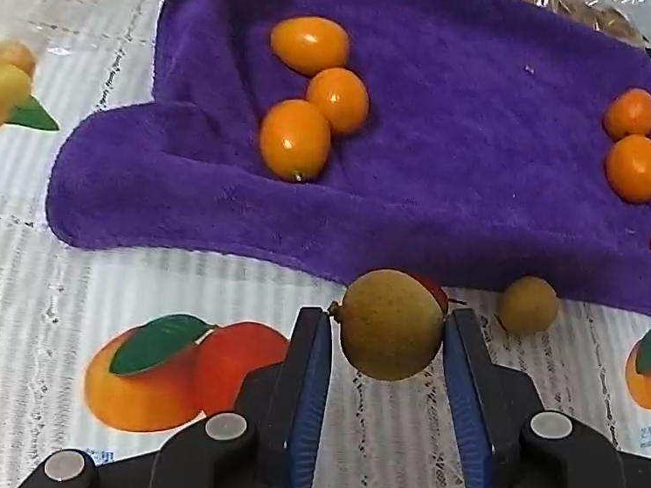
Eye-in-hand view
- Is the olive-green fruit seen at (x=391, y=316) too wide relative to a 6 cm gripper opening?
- Nope
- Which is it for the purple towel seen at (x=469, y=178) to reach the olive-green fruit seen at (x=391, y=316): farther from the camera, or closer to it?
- Closer
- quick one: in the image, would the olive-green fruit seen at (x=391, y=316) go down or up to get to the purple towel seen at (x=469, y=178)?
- Up
